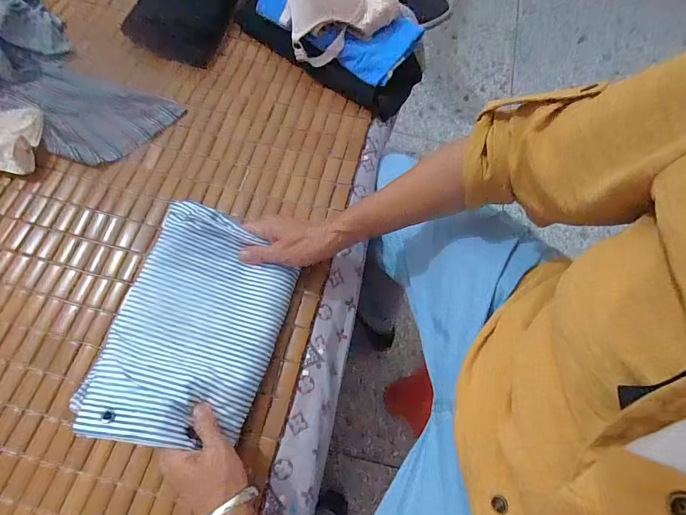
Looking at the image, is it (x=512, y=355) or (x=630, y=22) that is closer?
(x=512, y=355)

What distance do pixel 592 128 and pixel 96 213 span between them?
1.883ft

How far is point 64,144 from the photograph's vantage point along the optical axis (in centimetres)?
54.3

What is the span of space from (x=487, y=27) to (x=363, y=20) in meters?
1.04

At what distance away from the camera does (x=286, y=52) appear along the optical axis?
25.20 inches

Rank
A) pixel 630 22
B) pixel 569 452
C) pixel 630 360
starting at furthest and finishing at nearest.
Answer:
pixel 630 22 → pixel 569 452 → pixel 630 360

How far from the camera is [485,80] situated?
131.9 centimetres

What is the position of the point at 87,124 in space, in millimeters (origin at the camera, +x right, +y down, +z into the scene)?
(-373, -194, 565)

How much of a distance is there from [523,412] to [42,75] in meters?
0.77

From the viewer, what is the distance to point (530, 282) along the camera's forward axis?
1.264ft

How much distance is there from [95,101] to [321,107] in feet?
1.11

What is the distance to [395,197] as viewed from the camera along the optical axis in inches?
16.51

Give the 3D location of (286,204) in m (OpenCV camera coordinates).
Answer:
(-0.078, -0.073, 0.536)

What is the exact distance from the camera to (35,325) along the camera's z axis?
47.6 centimetres

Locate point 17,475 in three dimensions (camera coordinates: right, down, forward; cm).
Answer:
(-34.0, 22.7, 40.4)

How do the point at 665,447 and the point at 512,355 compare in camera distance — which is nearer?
the point at 665,447

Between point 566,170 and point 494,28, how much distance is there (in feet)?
4.42

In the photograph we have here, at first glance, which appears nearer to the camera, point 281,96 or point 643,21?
point 281,96

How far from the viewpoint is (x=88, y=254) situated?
0.51 m

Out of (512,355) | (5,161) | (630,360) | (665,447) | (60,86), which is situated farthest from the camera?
(60,86)

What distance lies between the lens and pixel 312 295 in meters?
0.49

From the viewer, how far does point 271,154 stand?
571 mm

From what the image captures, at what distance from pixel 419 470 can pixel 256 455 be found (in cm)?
17.3
